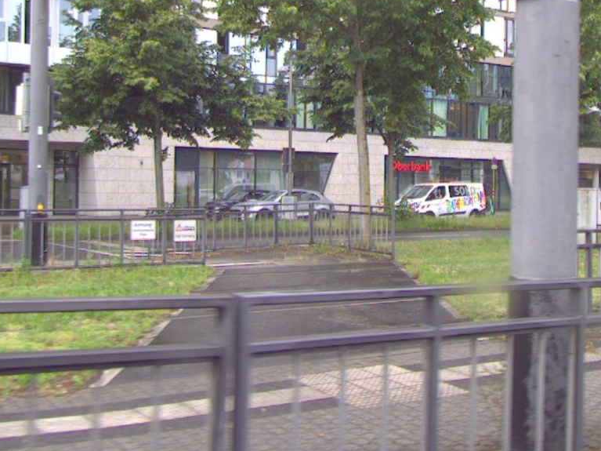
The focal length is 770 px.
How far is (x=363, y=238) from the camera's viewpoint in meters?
16.7

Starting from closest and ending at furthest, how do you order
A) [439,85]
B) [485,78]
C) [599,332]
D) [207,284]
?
[599,332] → [207,284] → [439,85] → [485,78]

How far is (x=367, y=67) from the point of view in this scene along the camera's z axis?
19.3 m

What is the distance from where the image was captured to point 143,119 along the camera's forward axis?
2699cm

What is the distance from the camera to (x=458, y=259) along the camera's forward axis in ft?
43.2

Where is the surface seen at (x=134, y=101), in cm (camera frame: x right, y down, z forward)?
(-564, -403, 2581)

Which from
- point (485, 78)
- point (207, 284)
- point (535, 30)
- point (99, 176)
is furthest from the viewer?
point (485, 78)

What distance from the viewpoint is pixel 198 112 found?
28.1 meters

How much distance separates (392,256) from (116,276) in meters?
5.43

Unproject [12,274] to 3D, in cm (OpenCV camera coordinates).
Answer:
(-395, 64, 1056)

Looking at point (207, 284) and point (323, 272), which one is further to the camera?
point (323, 272)

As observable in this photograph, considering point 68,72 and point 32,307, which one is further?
point 68,72

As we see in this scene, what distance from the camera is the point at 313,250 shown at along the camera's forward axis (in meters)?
14.8

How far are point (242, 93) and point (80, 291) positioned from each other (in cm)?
1840

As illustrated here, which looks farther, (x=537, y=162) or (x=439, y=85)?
(x=439, y=85)

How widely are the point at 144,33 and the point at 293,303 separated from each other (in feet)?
57.7

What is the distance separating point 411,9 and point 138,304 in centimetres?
1160

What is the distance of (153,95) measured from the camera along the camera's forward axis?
87.6ft

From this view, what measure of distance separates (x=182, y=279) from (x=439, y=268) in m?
3.74

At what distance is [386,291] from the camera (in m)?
9.56

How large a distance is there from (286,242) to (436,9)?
6.18m

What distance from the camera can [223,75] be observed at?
89.8ft

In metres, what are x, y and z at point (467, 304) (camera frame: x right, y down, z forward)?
(1.76, 0.80, 8.24)
